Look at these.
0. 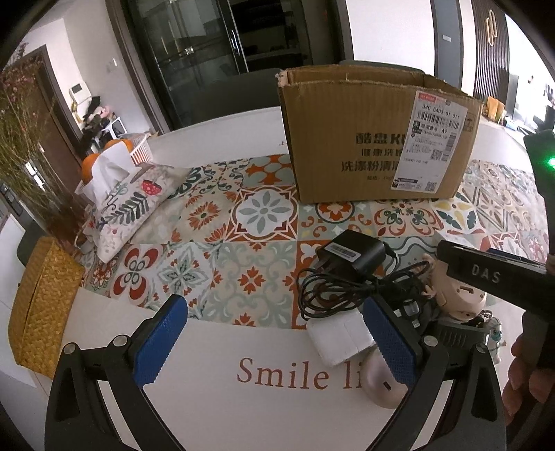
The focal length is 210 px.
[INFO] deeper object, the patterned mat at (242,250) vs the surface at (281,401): the patterned mat at (242,250)
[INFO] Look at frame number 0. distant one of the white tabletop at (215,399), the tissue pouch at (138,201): the tissue pouch
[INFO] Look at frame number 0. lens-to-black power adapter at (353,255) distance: 17.3 cm
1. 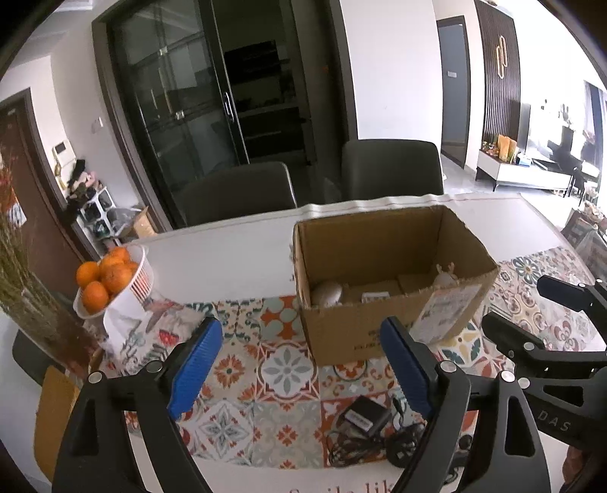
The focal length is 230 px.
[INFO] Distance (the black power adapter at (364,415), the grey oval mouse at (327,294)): 19.5 cm
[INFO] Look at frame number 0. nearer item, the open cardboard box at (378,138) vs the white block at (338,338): the white block
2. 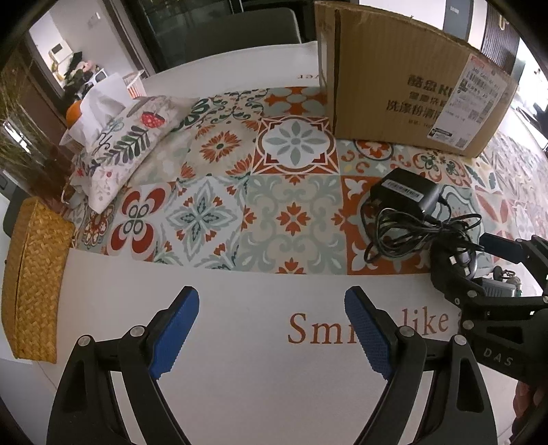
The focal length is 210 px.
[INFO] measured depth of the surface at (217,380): 14.1 cm
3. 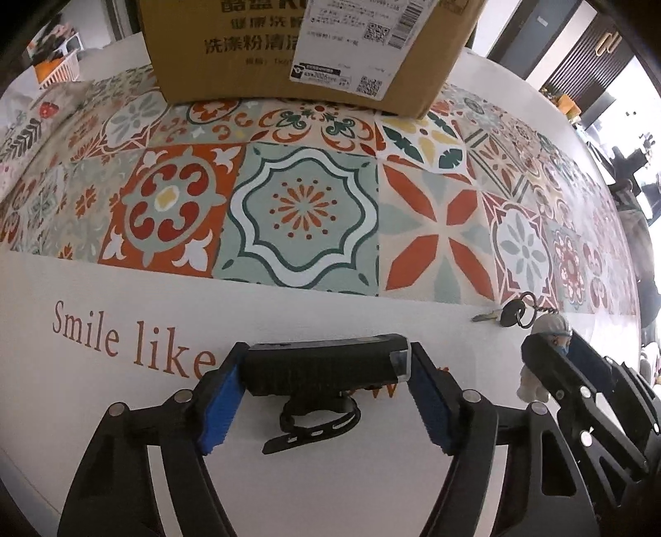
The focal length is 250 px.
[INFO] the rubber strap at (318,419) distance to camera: 11.8 cm
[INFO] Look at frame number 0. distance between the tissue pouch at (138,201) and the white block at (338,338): 34.5 cm
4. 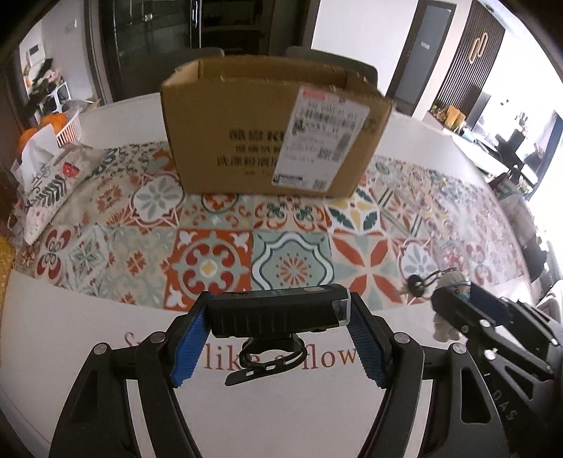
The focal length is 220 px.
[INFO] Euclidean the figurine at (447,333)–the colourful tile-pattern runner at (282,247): 19.2 cm
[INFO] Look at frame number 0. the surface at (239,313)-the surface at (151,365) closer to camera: the surface at (151,365)
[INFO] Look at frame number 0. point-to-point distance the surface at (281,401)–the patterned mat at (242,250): 17.0 cm
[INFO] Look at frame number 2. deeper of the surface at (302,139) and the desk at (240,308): the surface at (302,139)
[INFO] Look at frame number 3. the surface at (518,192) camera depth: 18.6 cm
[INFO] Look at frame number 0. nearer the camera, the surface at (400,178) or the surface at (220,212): the surface at (400,178)
